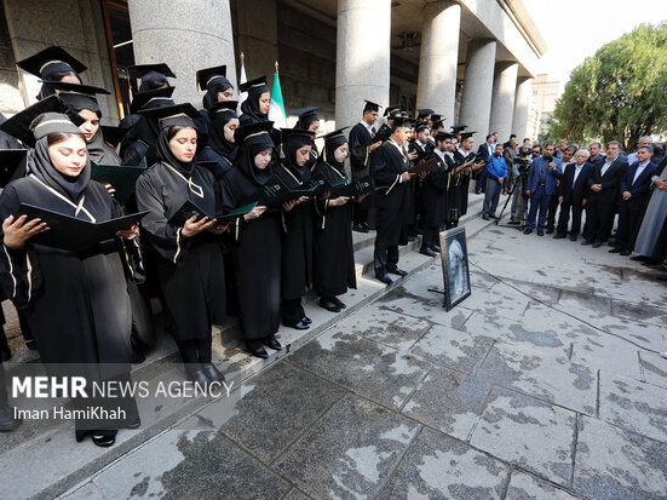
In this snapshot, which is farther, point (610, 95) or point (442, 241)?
point (610, 95)

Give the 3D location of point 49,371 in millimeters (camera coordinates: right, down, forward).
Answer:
(-1757, 750, 2202)

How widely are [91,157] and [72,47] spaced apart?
490 cm

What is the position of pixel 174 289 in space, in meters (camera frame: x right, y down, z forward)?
(-1.22, 0.31, 2.70)

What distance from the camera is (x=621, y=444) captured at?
96.9 inches

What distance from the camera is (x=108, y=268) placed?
2238 millimetres

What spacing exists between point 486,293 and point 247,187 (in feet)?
13.1

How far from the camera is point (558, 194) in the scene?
878cm

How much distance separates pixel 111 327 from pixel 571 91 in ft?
99.2

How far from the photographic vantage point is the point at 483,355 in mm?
3587

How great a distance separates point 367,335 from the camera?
399 cm

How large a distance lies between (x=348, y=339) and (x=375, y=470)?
1702 mm

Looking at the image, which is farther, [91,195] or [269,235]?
[269,235]

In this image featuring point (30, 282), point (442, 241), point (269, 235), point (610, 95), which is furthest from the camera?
point (610, 95)

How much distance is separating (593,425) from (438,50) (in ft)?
30.9

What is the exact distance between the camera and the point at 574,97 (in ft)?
76.9

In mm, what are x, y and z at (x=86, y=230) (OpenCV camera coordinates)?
(-1289, -102, 1852)

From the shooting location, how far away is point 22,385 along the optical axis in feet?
8.77

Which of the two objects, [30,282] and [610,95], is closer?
[30,282]

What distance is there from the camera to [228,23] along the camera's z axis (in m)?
4.30

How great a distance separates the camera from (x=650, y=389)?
10.1ft

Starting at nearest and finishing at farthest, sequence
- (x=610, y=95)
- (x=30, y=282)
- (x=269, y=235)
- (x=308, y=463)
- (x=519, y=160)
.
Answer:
(x=30, y=282) < (x=308, y=463) < (x=269, y=235) < (x=519, y=160) < (x=610, y=95)

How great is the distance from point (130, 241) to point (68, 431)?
138 cm
